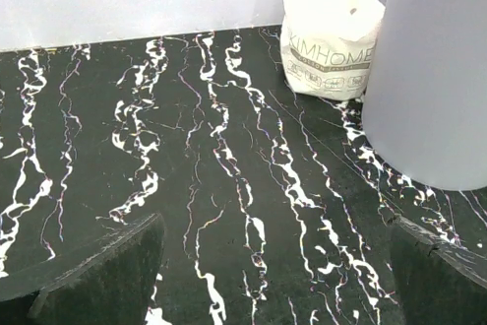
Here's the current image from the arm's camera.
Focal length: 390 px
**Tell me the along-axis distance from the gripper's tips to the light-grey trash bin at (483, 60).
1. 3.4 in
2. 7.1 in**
2

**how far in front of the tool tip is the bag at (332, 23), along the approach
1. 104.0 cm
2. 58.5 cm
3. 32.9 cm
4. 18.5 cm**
3

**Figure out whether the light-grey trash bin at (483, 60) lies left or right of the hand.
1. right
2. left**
1

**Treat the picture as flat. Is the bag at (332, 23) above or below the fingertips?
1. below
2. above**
2

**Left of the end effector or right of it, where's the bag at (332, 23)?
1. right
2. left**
1

